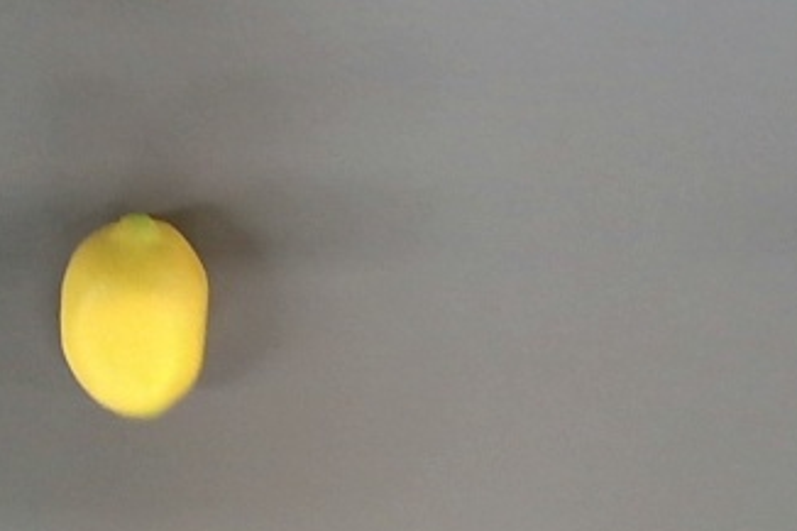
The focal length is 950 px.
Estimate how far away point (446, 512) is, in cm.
48.9
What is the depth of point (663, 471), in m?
0.48
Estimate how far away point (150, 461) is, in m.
0.47
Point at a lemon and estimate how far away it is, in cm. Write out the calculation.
Pixel: (133, 289)
Endpoints: (133, 216), (133, 417)
Size in pixels = 417 - 216 = 201 px
True size ≈ 8.7 cm
Depth = focal length × true size / size in pixels = 950 × 8.7 / 201 = 41.1 cm
